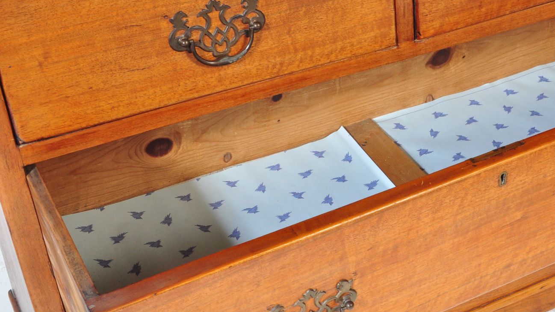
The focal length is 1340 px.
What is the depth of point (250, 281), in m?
1.477
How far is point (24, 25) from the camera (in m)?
1.432
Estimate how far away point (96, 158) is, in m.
1.806
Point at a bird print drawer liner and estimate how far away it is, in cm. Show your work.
Pixel: (221, 210)
Edges: (81, 254), (373, 163)
Size in pixels = sqrt((373 - 81)**2 + (254 - 163)**2) = 306 px
True size ~ 42.0 cm
Depth = focal length * true size / size in pixels = 1340 * 42.0 / 306 = 183.9 cm
